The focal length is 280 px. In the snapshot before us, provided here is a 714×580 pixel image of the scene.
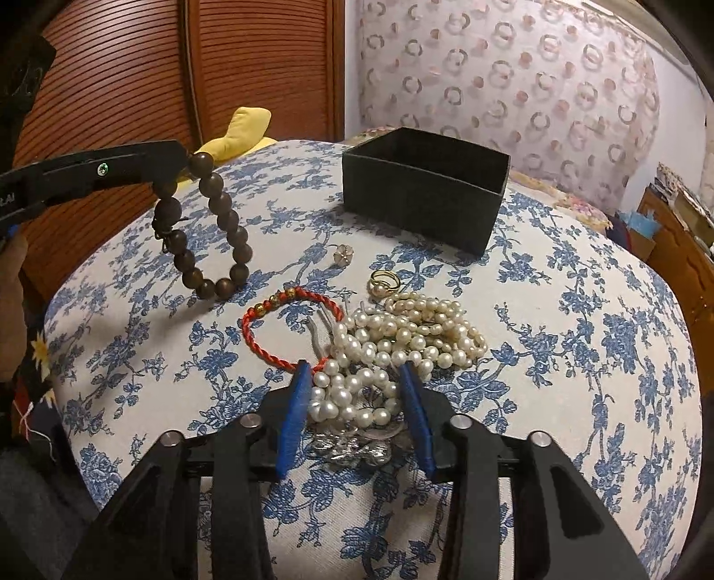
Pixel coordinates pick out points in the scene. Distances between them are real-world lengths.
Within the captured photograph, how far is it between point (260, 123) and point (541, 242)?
670mm

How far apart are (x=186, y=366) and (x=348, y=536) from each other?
0.413ft

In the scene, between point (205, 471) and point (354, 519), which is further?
point (354, 519)

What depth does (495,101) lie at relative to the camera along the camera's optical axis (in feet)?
4.418

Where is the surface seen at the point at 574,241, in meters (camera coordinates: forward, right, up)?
(0.226, 0.241, 0.066)

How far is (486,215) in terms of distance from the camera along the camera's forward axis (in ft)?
0.563

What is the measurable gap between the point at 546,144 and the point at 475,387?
2.092m

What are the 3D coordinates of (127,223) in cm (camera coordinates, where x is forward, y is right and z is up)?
(59.4, -68.9, 23.6)

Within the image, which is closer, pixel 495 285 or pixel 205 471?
pixel 205 471

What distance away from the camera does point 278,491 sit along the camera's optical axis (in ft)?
0.318

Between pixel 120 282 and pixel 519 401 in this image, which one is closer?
pixel 519 401

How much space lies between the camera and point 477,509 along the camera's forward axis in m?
0.044

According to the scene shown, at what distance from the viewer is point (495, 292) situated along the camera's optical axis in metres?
0.176

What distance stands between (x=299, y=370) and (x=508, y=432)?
107 millimetres

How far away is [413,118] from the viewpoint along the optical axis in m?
1.763

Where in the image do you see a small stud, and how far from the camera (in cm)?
(343,255), 19.1 cm

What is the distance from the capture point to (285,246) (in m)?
0.208

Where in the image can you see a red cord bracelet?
(285, 325)

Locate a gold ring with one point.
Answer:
(383,280)

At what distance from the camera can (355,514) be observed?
91 mm
